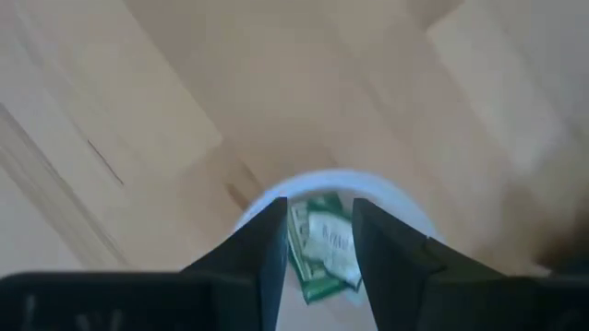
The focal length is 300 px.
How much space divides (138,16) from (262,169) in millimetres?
120

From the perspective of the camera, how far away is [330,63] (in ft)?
0.61

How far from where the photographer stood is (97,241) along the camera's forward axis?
0.622ft

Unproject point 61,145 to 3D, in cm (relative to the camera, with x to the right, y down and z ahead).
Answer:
(-14.4, -1.3, 18.4)

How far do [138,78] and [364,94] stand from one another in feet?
0.46

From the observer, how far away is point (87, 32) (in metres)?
0.18

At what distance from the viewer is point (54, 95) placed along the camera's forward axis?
18.2 cm

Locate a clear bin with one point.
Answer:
[396,198]

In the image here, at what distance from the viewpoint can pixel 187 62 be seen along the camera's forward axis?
0.18 metres

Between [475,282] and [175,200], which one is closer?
[475,282]

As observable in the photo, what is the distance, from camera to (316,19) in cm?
18.4

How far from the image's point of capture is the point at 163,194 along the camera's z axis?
189 millimetres

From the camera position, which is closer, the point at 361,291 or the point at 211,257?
the point at 211,257

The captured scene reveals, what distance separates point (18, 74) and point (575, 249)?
37.6 centimetres

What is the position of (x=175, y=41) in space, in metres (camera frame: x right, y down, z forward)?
(-0.072, -0.076, 0.182)

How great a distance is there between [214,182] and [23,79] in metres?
0.13

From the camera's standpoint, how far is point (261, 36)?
0.602 feet
